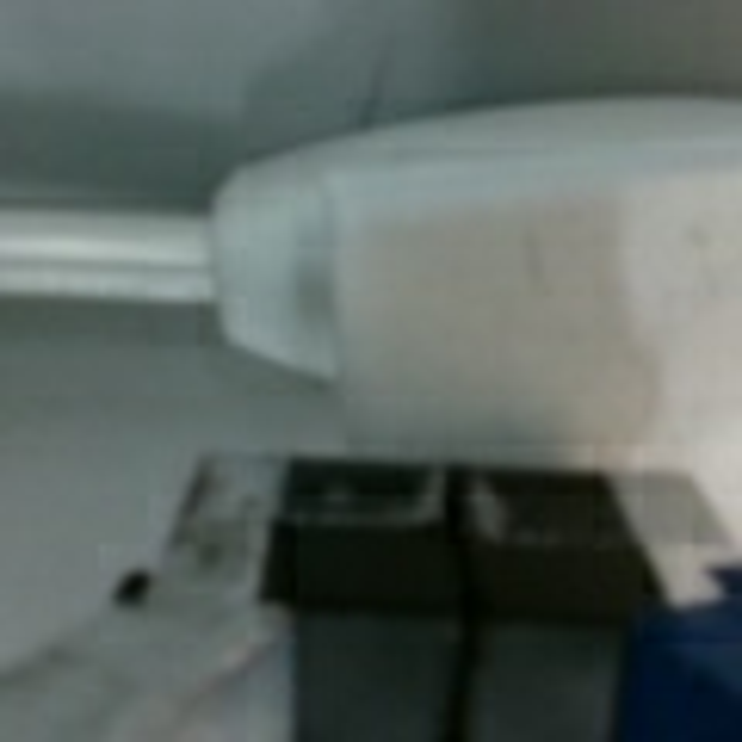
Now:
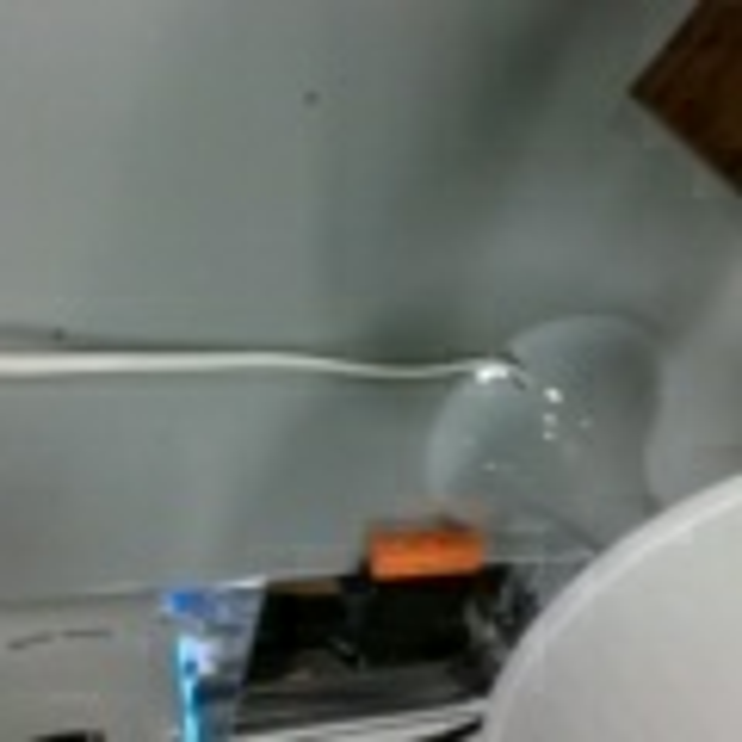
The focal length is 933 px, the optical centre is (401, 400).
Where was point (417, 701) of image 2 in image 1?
out of view
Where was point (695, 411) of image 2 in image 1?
out of view
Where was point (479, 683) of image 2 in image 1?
out of view
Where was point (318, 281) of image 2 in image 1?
out of view
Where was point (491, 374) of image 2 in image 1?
out of view
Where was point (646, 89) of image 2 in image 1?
out of view
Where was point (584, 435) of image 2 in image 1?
out of view
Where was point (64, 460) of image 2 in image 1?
out of view
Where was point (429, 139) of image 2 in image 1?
out of view
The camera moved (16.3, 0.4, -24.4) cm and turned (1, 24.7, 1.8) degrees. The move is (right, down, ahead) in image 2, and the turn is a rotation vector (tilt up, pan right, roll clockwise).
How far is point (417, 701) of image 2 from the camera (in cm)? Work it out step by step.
In image 1: out of view, so can't triangulate
Depth ≈ 80.7 cm
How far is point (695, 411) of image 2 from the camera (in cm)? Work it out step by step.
In image 1: out of view, so can't triangulate
Depth ≈ 48.5 cm
